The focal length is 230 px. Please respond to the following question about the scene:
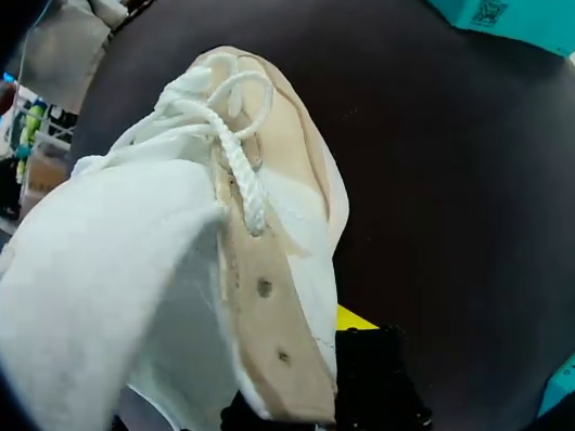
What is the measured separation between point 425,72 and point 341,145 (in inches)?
4.20

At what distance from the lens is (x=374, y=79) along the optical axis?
0.149m

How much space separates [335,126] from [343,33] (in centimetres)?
11.2

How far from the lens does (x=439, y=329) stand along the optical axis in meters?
0.117

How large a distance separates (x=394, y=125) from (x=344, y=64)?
71 millimetres

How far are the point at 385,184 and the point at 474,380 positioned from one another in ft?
0.596

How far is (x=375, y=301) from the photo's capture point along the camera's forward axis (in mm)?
132

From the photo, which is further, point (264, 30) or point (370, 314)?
point (264, 30)

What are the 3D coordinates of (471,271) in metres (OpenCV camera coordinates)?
(0.125, 0.039, 0.116)

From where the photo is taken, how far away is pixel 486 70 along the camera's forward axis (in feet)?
0.401

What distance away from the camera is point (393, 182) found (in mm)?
138

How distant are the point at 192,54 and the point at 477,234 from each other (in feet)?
1.104

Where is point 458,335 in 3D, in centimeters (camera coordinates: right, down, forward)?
(11.8, 8.7, 11.2)

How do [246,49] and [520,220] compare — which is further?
[246,49]

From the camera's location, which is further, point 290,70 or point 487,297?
point 290,70

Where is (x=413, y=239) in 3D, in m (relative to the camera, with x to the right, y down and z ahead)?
(0.081, 0.016, 0.130)

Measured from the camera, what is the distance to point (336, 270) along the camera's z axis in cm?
14.1

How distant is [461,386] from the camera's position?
0.103 m

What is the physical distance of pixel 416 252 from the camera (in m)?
0.129

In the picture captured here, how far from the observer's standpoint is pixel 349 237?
141 millimetres

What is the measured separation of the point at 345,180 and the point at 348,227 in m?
0.032
